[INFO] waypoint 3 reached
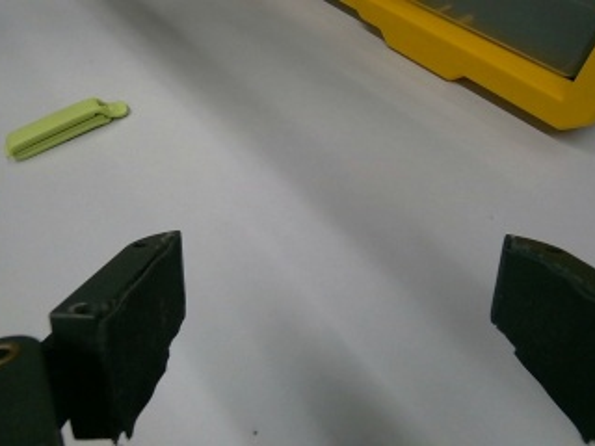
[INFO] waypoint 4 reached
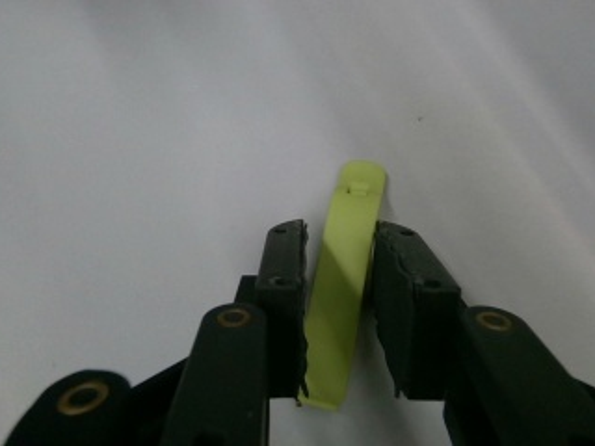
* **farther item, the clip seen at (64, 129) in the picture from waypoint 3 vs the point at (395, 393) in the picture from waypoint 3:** The clip seen at (64, 129) in the picture from waypoint 3.
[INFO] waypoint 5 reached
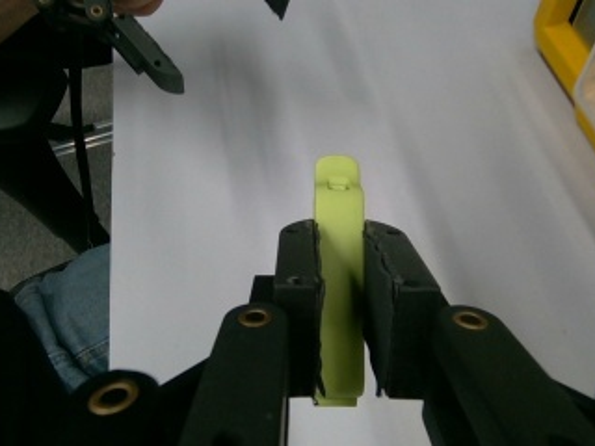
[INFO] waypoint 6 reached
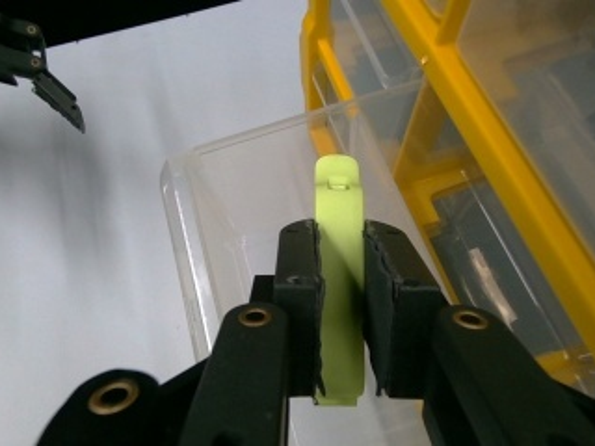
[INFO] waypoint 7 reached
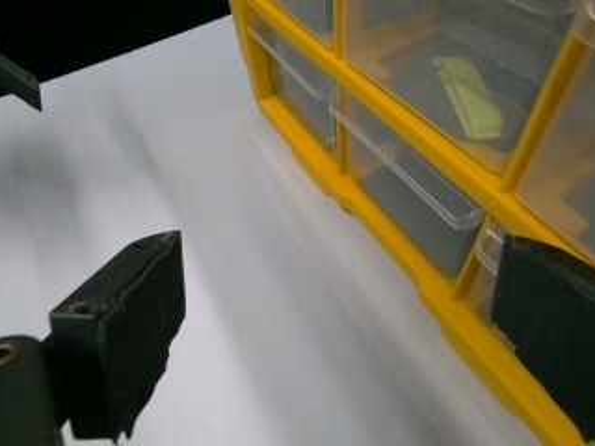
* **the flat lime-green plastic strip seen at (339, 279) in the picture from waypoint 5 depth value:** 9.1 cm.
